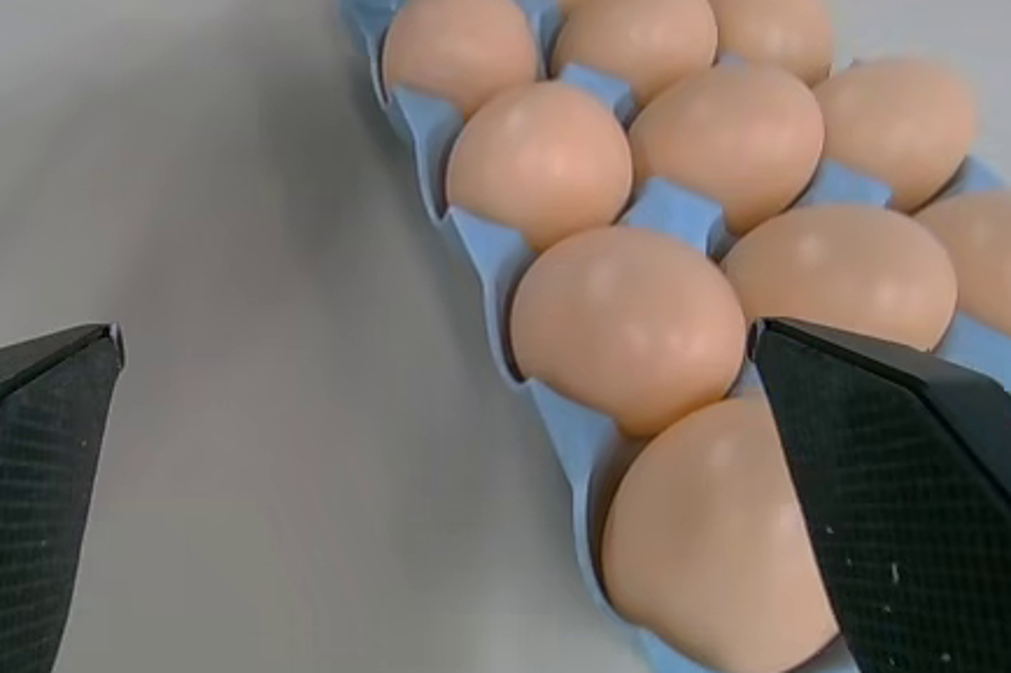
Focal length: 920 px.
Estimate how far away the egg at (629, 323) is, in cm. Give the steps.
Physical span: about 4.3 cm
Edge pixels: (530, 268), (731, 380)
Apparent span = sqrt((731 - 530)^2 + (380 - 268)^2) = 230 px
Depth = focal length * physical span / apparent span = 920 * 4.3 / 230 = 17.2 cm
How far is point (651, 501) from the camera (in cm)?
14.5
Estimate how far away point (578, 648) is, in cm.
16.5
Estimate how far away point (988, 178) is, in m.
0.22
